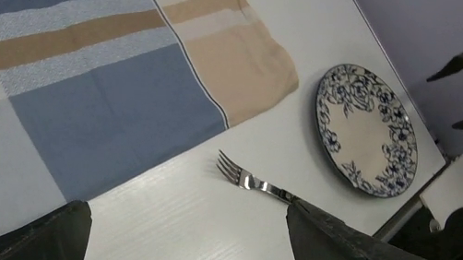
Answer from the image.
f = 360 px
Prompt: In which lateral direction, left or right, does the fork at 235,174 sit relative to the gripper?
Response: right

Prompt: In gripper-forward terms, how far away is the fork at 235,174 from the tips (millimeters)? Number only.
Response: 181

